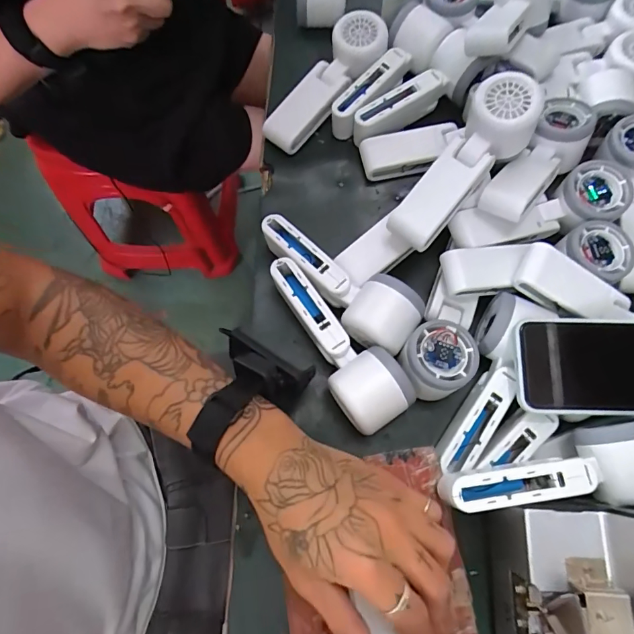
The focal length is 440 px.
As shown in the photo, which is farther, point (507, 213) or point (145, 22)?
point (145, 22)

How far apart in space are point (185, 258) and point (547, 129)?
0.84 meters

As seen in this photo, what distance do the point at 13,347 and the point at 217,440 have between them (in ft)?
0.56

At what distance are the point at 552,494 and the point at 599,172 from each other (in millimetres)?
285

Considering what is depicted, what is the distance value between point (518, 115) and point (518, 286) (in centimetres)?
14.0

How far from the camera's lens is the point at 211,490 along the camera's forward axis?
51.7cm

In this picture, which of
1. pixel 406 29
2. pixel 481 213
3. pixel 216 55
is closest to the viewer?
pixel 481 213

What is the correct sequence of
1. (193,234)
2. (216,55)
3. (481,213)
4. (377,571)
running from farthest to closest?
(193,234) → (216,55) → (481,213) → (377,571)

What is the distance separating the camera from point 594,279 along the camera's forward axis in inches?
14.29

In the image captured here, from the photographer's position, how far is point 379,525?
0.27 meters

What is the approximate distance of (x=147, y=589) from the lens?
45.8 centimetres

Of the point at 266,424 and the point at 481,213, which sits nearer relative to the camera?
the point at 266,424

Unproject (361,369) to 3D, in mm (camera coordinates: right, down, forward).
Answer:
(37, 43, 356)

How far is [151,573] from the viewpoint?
46.2 cm

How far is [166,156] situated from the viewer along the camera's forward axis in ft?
2.08

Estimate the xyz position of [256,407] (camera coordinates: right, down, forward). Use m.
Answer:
(-0.043, 0.065, 0.316)

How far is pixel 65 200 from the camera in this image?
879mm

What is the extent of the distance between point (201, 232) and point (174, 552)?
0.71m

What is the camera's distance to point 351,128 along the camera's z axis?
44.9cm

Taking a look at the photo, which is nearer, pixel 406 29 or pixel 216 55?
pixel 406 29

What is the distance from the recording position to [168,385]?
1.032 feet

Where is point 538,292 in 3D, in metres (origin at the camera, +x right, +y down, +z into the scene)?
(0.184, -0.020, 0.357)

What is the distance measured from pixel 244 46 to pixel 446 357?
22.16 inches
